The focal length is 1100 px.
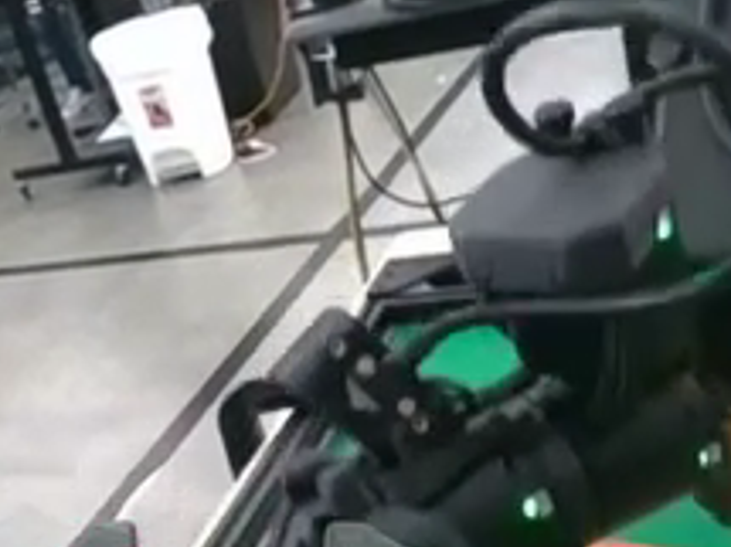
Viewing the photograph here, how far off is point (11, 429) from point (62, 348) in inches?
17.97

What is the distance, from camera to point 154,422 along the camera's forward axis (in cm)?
263.9

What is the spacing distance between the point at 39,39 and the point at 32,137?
903 mm

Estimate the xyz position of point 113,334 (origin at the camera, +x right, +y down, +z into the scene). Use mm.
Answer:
(-741, 177, 3175)

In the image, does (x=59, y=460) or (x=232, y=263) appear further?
(x=232, y=263)

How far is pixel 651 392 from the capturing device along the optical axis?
380mm

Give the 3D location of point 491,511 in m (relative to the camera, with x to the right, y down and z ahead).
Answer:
(0.039, 0.077, 0.367)

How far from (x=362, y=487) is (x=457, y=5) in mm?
869

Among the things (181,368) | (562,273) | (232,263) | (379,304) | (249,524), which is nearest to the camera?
(562,273)

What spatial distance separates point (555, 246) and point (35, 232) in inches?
162.97

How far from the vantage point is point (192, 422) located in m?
2.60

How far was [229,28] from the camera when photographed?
445.9cm

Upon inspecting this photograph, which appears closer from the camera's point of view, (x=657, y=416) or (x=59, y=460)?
(x=657, y=416)

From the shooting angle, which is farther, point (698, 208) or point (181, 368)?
point (181, 368)

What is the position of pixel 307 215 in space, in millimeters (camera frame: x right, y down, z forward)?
(-202, -185, 3650)

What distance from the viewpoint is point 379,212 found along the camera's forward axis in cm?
347.6

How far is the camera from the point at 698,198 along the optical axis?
15.56 inches

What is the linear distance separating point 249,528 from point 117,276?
307.1 cm

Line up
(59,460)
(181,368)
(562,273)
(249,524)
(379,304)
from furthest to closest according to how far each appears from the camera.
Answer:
(181,368)
(59,460)
(379,304)
(249,524)
(562,273)

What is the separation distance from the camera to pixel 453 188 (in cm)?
350.1

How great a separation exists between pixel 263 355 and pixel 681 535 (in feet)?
7.56

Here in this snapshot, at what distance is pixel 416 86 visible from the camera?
172.75 inches

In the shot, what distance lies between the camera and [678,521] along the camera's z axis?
0.58 metres
